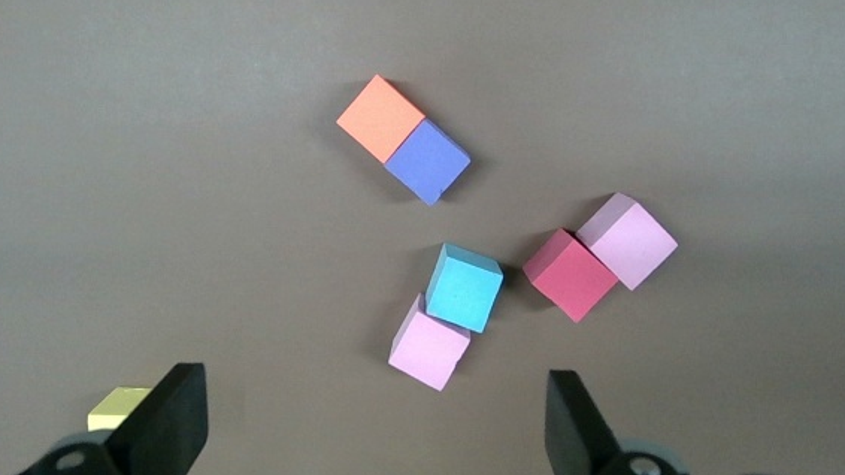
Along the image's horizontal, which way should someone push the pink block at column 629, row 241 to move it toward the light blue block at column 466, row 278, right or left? left
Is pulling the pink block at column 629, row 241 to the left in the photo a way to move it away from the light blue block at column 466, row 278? no
